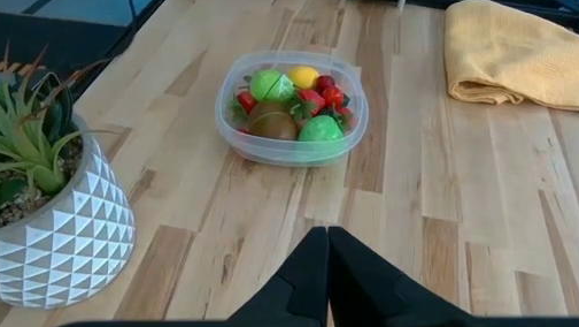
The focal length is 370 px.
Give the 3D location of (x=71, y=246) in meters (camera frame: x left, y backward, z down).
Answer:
(0.156, -0.266, 0.060)

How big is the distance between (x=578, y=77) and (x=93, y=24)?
2.19 m

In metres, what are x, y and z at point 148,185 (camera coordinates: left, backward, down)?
(0.151, -0.401, 0.024)

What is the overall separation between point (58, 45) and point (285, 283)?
225.5 cm

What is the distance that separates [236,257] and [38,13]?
2.36 meters

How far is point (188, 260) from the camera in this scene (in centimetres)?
34.7

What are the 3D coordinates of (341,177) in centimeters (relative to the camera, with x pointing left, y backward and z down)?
(-5.9, -41.8, 1.6)

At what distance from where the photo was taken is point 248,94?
44.4cm

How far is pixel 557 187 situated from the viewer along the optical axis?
1.384 feet

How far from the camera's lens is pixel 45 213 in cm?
23.8

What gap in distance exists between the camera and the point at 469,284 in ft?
1.12

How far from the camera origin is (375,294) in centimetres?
6.5

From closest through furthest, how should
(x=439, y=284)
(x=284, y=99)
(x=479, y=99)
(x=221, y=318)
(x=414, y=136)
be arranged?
(x=221, y=318)
(x=439, y=284)
(x=284, y=99)
(x=414, y=136)
(x=479, y=99)

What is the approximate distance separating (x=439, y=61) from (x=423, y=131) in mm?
166

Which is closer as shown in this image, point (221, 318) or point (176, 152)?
point (221, 318)

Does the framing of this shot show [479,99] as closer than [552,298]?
No

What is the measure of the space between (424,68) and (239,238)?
38.4 centimetres

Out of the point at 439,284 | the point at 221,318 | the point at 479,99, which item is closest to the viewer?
the point at 221,318

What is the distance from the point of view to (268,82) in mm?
433

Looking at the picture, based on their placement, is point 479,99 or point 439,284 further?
point 479,99

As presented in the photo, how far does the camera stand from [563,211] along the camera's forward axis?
0.40 meters

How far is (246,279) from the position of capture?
0.34m

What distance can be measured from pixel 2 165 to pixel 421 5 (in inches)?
27.02
